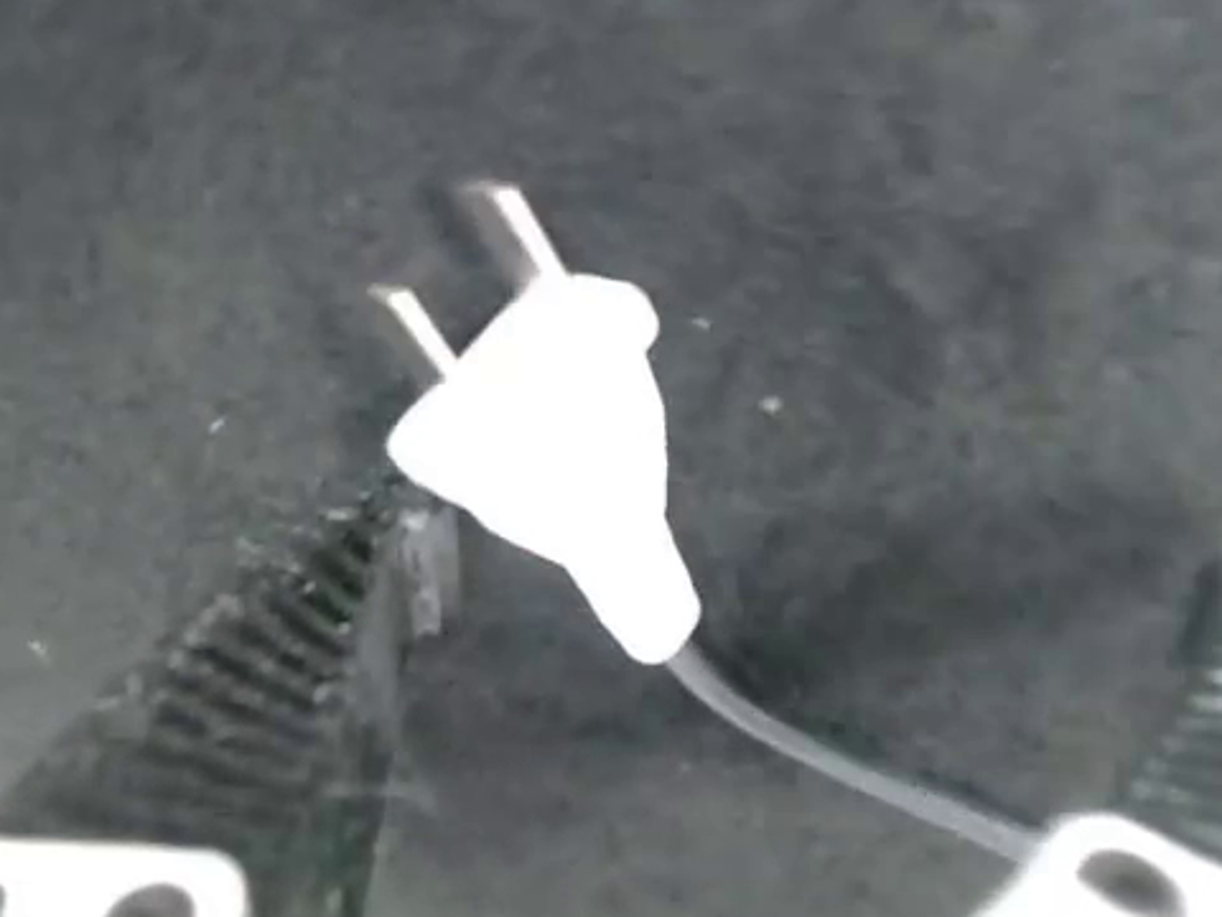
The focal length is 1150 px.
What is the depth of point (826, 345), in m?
0.11
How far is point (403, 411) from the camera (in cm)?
11.2
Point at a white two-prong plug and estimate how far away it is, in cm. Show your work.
Location: (546, 436)
Endpoints: (481, 524), (655, 311)
Span in pixels = sqrt((655 - 481)**2 + (524 - 311)**2) = 275 px
Real span ~ 2.6 cm
Depth = focal length * real span / span in pixels = 1150 * 2.6 / 275 = 10.9 cm
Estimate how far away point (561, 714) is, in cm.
13.0
